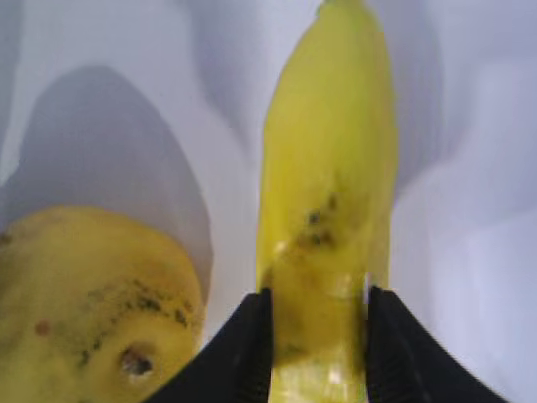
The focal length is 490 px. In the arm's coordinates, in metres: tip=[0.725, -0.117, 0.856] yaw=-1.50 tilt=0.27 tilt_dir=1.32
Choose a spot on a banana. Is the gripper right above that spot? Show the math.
Banana: at (325, 230)
Where the gripper would land: (317, 324)
Error right in the picture ≈ 0.002 m
Error up in the picture ≈ 0.027 m
Picture right, in the arm's axes = (cos(yaw), sin(yaw)) = (cos(-1.50), sin(-1.50)) = (0.071, -0.997)
Picture up, in the arm's axes = (-sin(yaw), cos(yaw)) = (0.997, 0.071)
Move = error right × picture right + error up × picture up = 0.002 × (0.071, -0.997) + 0.027 × (0.997, 0.071) = (0.027, 0.000) m
Target = tip + move = (0.725, -0.117) + (0.027, 0.000) = (0.752, -0.117) m
Distance to move = √(0.027² + 0.000²) = 0.027 m
Lined up (within 0.02 m)? 0.027 ≥ 0.02, so no
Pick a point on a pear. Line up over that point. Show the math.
Pear: at (91, 329)
Where the gripper would land: (317, 324)
Error right in the picture ≈ -0.054 m
Error up in the picture ≈ -0.001 m
Picture right, in the arm's axes = (cos(yaw), sin(yaw)) = (cos(-1.50), sin(-1.50)) = (0.071, -0.997)
Picture up, in the arm's axes = (-sin(yaw), cos(yaw)) = (0.997, 0.071)
Move = error right × picture right + error up × picture up = -0.054 × (0.071, -0.997) + (-0.001) × (0.997, 0.071) = (-0.005, 0.054) m
Target = tip + move = (0.725, -0.117) + (-0.005, 0.054) = (0.720, -0.063) m
Distance to move = √((-0.005)² + 0.054²) = 0.054 m
Already lined up (within 0.02 m)? 0.054 ≥ 0.02, so no
